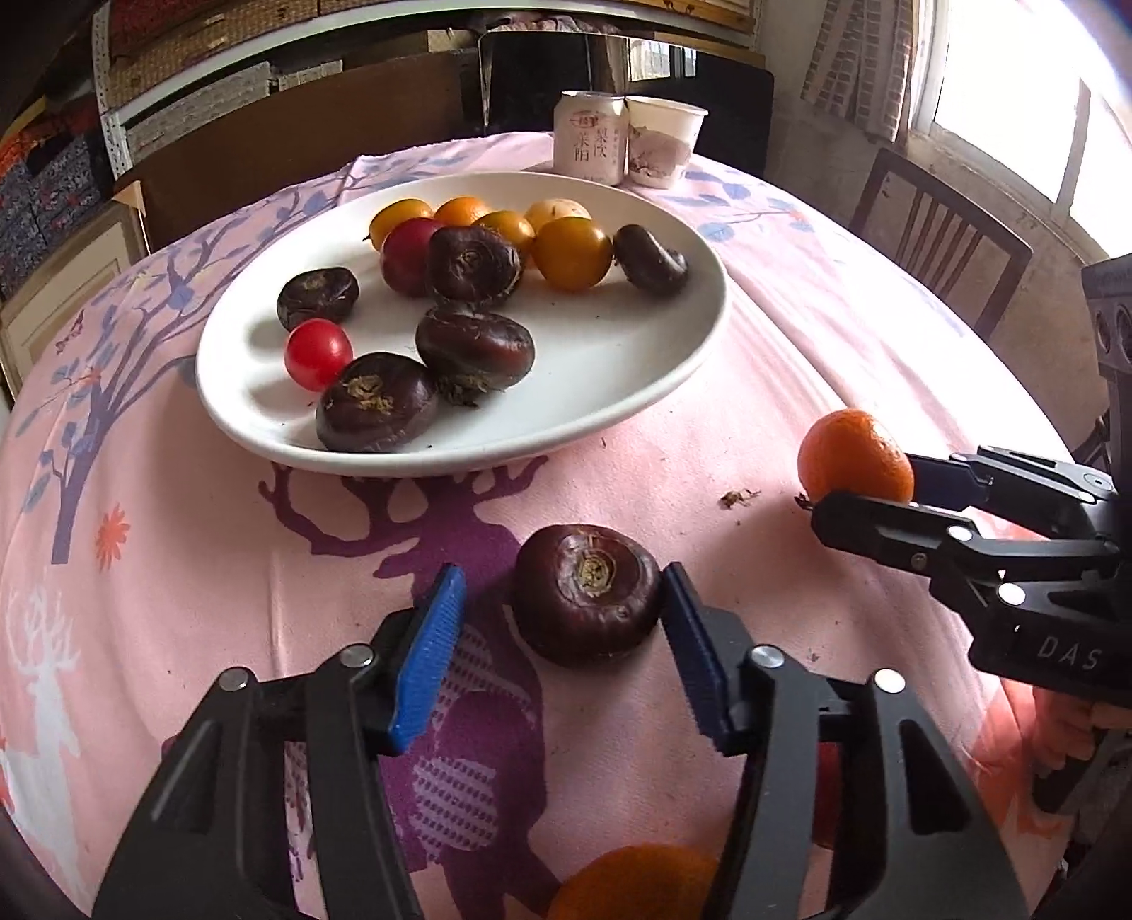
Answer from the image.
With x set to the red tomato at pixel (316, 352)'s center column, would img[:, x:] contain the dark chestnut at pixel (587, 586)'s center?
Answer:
yes
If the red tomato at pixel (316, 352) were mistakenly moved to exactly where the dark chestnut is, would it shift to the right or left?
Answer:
right
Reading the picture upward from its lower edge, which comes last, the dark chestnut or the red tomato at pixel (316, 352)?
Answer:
the red tomato
